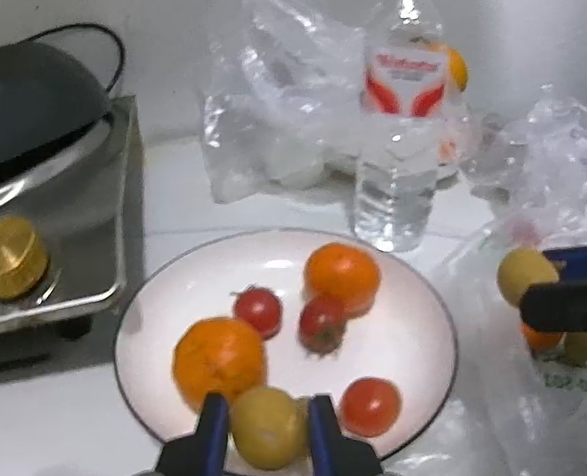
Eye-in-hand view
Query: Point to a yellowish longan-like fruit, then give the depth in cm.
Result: [266, 428], 10.6cm
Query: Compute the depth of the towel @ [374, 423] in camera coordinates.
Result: This photo doesn't show any towel.
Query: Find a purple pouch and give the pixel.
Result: I can't spot any purple pouch.
